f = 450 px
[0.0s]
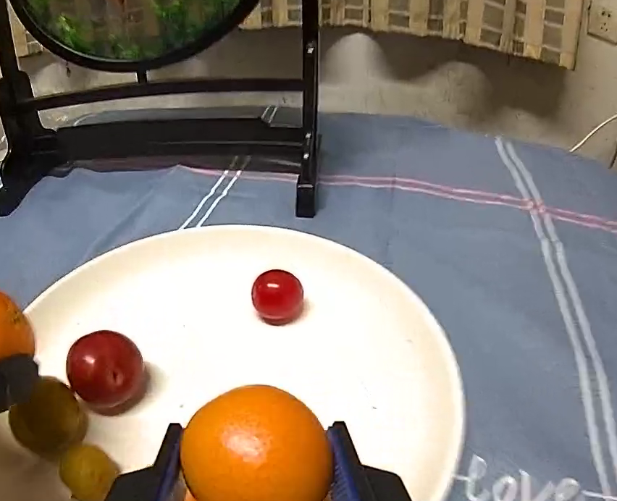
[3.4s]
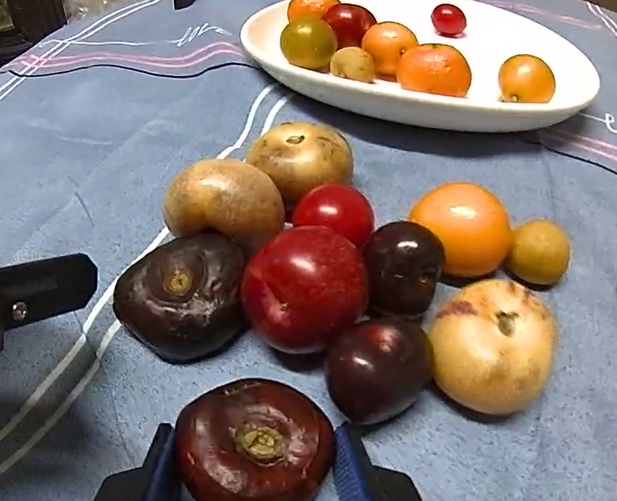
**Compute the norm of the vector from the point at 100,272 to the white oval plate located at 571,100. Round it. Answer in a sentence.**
Going straight from the point at 100,272 to the white oval plate located at 571,100 covers 26 cm.

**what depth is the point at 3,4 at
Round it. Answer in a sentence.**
The camera sees the point at 3,4 at a depth of 117 cm.

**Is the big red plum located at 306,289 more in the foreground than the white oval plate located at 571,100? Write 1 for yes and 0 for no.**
1

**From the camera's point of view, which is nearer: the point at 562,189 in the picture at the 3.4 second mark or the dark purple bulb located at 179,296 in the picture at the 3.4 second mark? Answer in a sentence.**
Looking at the point at 562,189 in the picture at the 3.4 second mark and the dark purple bulb located at 179,296 in the picture at the 3.4 second mark, the camera sits closer to the dark purple bulb located at 179,296 in the picture at the 3.4 second mark.

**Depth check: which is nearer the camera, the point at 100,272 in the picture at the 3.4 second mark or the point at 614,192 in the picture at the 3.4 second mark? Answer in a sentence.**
Depth-wise, of the point at 100,272 in the picture at the 3.4 second mark and the point at 614,192 in the picture at the 3.4 second mark, the nearer is the point at 100,272 in the picture at the 3.4 second mark.

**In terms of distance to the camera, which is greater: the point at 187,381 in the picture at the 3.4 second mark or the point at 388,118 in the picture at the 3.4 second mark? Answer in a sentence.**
Between the point at 187,381 in the picture at the 3.4 second mark and the point at 388,118 in the picture at the 3.4 second mark, the one lying at greater depth is the point at 388,118 in the picture at the 3.4 second mark.

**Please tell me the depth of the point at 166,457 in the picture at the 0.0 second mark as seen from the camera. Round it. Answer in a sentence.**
The point at 166,457 in the picture at the 0.0 second mark lies at roughly 9 cm from the camera.

